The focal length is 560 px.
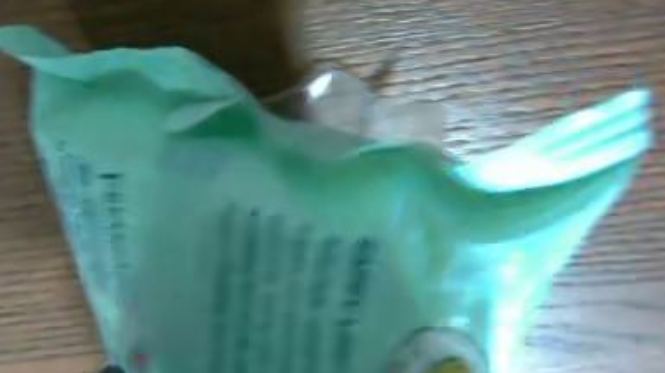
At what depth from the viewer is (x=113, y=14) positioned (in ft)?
0.293

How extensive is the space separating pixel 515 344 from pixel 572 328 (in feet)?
0.050

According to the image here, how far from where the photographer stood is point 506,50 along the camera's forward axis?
0.112m

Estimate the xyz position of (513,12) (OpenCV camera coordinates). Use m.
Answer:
(0.032, -0.032, 0.109)

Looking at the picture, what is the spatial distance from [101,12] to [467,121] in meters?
0.072

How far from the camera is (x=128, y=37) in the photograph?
9.2 centimetres

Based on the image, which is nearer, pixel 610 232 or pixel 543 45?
pixel 543 45

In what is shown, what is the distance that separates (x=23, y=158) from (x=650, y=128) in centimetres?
12.7

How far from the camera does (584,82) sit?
0.392ft

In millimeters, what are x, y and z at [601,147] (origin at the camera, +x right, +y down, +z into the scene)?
(55, -8, 127)

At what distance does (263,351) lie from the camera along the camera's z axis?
0.067 m

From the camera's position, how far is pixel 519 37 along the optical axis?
0.364 feet

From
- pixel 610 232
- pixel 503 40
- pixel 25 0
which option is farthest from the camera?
pixel 610 232

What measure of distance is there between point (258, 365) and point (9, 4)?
6.9cm

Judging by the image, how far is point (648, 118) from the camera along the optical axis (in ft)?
0.417

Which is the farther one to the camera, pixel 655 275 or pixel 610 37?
pixel 655 275

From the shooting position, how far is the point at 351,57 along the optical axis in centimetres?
10.4

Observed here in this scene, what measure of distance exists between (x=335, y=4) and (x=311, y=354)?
2.41 inches

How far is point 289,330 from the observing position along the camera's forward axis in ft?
0.219

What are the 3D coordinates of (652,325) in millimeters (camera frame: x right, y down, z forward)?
(82, 36, 159)

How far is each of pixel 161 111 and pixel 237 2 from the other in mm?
25

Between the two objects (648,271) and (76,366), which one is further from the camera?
(648,271)

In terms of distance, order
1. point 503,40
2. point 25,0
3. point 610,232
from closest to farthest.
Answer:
point 25,0 < point 503,40 < point 610,232
